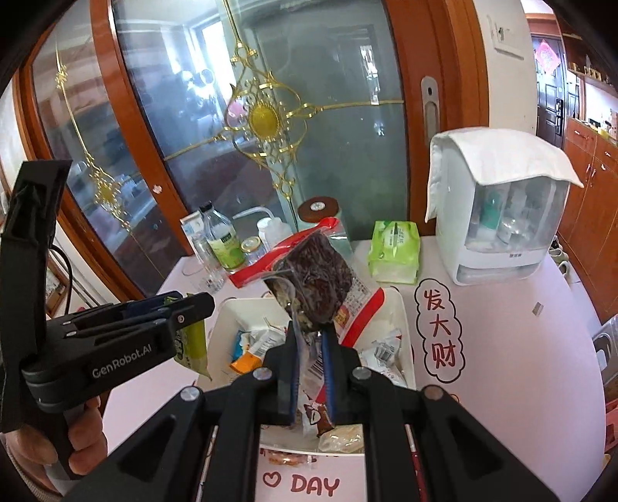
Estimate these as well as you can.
Query: Distance of the spot at <276, 438> from the lens (inches)?
Result: ~10.9 inches
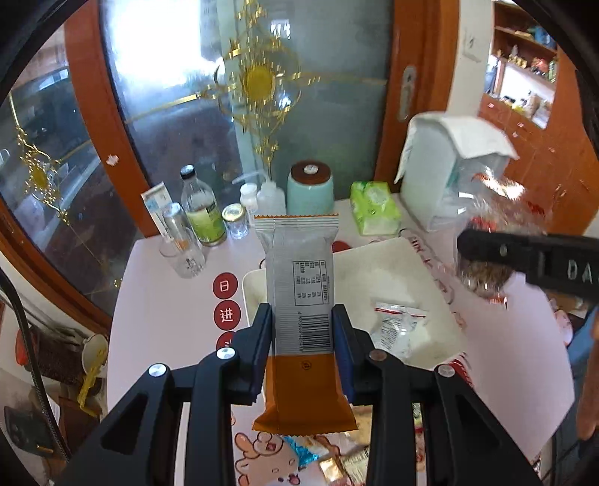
Query: Distance of the spot at <175, 101> from the lens (inches)?
Result: ~13.0 inches
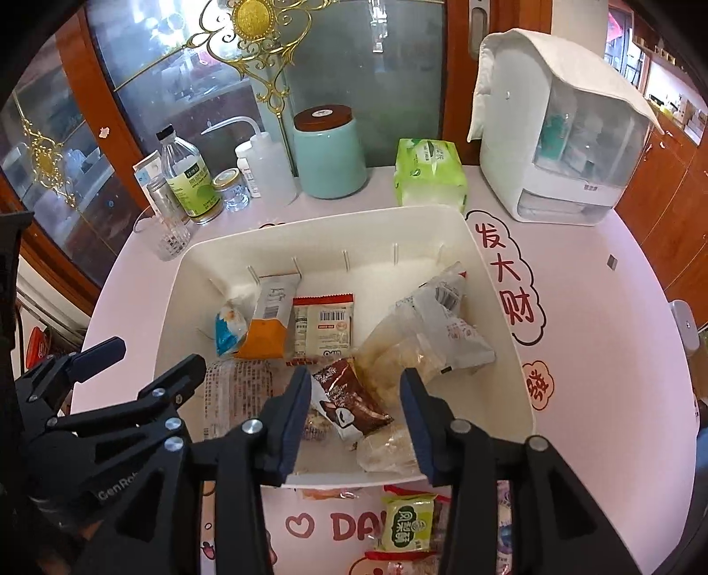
Query: Distance of the spot at <521, 340> from the lens (inches)?
Result: ~10.3 inches
